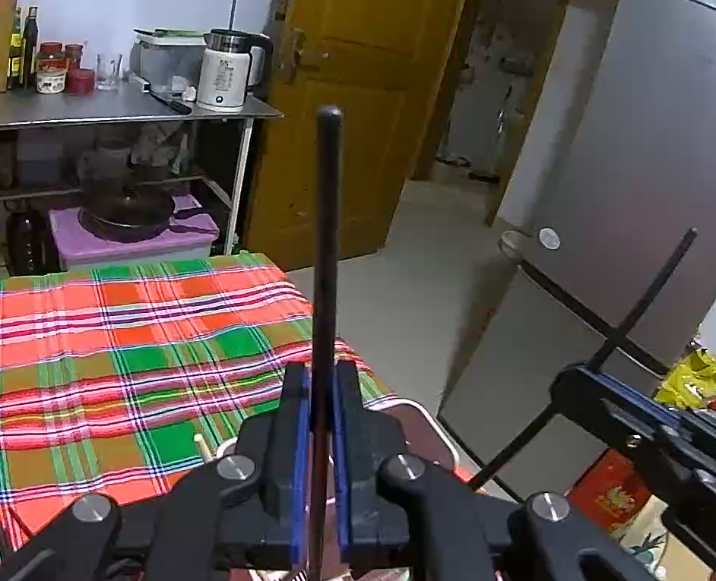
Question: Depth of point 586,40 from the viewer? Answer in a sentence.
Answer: Relative to the camera, point 586,40 sits at a depth of 7.4 ft.

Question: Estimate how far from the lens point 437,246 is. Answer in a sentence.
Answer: Relative to the camera, point 437,246 sits at a depth of 8.6 ft.

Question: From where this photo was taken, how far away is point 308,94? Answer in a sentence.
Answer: From where the picture was taken, point 308,94 is about 4.9 ft away.

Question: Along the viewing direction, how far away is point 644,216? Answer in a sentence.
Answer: Seen from the camera, point 644,216 lies at a depth of 2.9 ft.

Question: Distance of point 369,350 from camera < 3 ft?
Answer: no

